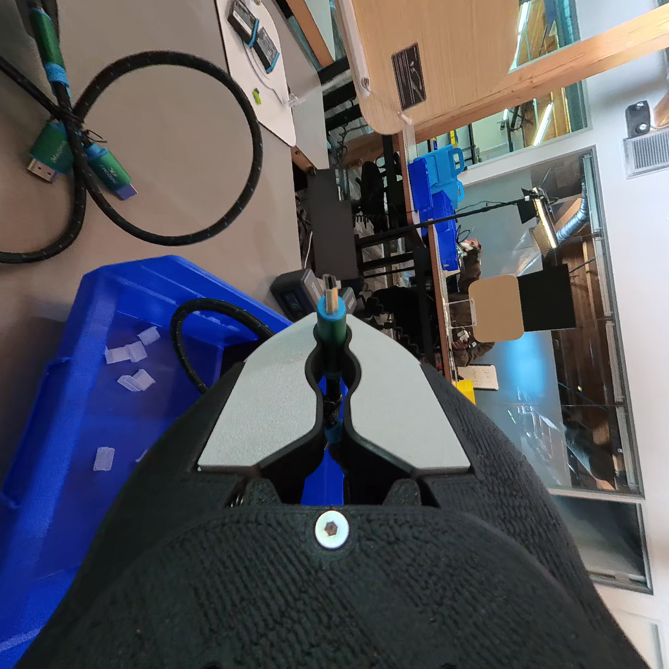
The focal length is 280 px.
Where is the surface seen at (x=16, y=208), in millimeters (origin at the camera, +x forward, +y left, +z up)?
(189, 214, 85)

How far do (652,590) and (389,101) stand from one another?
4.947 m

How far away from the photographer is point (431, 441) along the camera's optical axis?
0.228 ft

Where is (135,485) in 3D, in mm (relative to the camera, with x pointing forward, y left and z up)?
(60, 43, -32)

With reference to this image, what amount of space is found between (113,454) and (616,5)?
5.056m

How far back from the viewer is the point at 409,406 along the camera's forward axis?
7.9cm

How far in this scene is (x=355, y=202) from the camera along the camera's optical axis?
2.293m

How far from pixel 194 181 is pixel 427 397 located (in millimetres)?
362

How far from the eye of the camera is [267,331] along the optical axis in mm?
132

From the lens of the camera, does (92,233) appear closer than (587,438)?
Yes

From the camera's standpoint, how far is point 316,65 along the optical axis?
2.247 ft

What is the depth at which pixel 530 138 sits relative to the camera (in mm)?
3601

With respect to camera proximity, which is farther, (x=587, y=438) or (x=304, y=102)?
(x=587, y=438)

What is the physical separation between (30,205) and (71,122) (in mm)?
63

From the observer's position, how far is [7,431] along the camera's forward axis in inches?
6.88

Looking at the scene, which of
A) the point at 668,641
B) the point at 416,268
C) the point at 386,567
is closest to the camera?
the point at 386,567

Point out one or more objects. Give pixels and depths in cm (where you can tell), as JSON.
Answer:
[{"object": "blue bin", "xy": [108, 289], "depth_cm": 18.8}, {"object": "green cable plug", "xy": [331, 322]}]

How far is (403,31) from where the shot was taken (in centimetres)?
40.0
